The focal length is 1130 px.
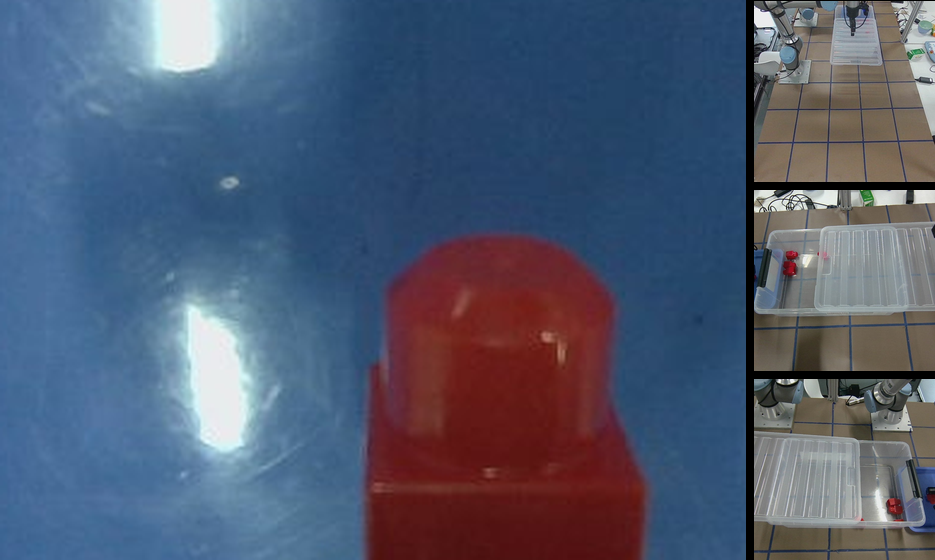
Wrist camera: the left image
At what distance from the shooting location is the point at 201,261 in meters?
0.19

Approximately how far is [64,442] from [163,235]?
45mm

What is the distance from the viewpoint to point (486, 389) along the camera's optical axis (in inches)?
4.90

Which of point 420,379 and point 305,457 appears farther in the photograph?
point 305,457

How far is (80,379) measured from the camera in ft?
0.64

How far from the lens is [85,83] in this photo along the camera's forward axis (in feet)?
0.56

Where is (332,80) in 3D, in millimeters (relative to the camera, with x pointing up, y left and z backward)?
(31, 6, -172)

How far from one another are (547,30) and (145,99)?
0.203 ft

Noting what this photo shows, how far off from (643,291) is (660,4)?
0.05 metres

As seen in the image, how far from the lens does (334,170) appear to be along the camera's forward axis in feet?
0.59

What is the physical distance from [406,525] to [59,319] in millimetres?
88

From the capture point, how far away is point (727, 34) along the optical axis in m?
0.17

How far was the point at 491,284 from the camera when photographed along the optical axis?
127mm

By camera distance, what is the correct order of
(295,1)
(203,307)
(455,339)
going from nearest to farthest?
(455,339) < (295,1) < (203,307)

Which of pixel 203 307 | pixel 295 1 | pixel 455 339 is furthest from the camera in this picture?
pixel 203 307

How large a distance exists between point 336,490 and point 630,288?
65 millimetres

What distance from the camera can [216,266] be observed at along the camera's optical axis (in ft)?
0.61

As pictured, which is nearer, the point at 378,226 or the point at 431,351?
the point at 431,351

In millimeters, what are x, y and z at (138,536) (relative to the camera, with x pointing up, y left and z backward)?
(-47, 43, -212)

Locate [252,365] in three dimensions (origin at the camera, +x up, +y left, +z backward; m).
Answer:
(-0.015, 0.021, -0.195)

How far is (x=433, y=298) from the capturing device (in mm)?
127

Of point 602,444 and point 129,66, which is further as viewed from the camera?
point 129,66

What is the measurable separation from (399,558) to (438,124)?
0.07 metres
